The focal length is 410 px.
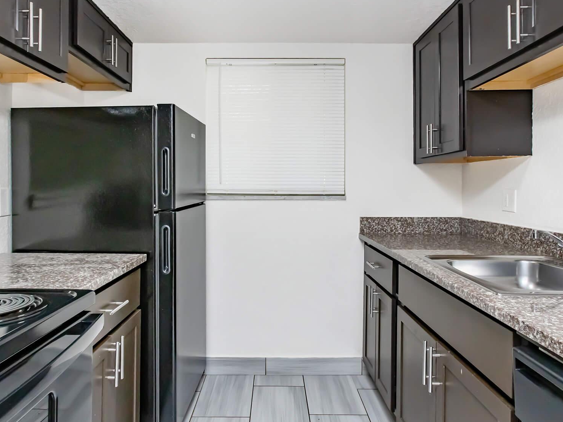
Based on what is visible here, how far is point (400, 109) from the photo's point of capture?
9.31ft

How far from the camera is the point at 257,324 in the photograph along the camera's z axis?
2875mm

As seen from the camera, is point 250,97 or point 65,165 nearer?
point 65,165

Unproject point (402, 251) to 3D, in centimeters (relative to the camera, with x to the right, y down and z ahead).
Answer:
(60, 20, 201)

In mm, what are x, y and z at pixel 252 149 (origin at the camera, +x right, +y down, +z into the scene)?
(-198, -433, 2837)

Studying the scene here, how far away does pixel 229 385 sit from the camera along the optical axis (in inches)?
105

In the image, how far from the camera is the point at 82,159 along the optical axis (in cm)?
197

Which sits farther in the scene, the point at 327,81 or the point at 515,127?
the point at 327,81

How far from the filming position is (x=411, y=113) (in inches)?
112

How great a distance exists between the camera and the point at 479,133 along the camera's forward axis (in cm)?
205

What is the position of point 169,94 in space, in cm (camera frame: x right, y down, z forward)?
(-77, -81, 282)

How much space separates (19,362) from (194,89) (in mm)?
2235

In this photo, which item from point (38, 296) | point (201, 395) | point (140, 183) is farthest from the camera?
point (201, 395)

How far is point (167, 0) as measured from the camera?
84.6 inches

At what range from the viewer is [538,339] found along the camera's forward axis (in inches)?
35.7

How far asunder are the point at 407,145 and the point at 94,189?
6.65 ft

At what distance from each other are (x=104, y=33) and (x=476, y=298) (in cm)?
231

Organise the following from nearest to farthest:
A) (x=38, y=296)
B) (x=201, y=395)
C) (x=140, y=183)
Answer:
(x=38, y=296) → (x=140, y=183) → (x=201, y=395)

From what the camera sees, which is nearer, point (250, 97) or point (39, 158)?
point (39, 158)

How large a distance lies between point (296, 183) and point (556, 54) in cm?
169

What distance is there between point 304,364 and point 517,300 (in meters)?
1.97

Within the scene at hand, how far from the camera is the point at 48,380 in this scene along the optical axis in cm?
100

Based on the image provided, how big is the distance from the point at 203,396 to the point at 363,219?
155cm
